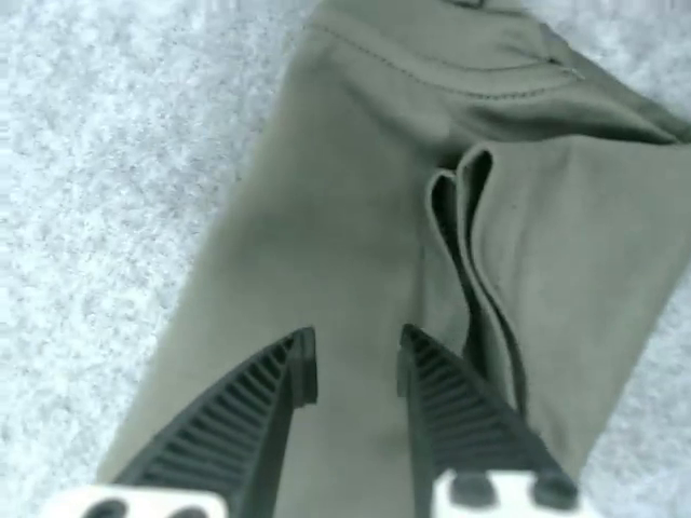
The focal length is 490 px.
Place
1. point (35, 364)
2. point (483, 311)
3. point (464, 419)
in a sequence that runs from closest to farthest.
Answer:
point (464, 419), point (483, 311), point (35, 364)

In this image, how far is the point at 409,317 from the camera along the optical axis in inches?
5.78

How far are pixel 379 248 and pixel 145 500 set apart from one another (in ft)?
0.310

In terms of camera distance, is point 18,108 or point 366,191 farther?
point 18,108

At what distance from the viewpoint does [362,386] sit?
0.493 ft

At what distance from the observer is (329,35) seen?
0.139 meters

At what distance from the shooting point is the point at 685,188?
12.8 cm

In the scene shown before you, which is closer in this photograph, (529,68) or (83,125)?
(529,68)

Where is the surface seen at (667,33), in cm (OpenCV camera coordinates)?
(10.0, -6.9, 14.9)

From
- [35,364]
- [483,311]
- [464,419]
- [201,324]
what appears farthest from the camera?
[35,364]

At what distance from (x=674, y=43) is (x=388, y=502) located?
0.166 m

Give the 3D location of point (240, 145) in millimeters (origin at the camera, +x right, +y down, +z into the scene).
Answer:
(-36, -40, 168)

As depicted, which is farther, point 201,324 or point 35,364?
point 35,364

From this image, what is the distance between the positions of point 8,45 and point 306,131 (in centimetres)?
12.3

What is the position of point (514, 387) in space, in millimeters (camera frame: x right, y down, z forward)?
(48, 36, 138)

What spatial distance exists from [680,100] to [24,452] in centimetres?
26.0

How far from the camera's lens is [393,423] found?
0.486 ft

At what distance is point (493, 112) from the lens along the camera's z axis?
0.137 m

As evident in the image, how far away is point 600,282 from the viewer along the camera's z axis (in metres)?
0.135

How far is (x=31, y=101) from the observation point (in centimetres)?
17.7

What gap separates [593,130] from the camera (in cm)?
13.5

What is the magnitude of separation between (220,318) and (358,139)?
0.234ft

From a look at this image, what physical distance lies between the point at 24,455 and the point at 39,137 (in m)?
0.120
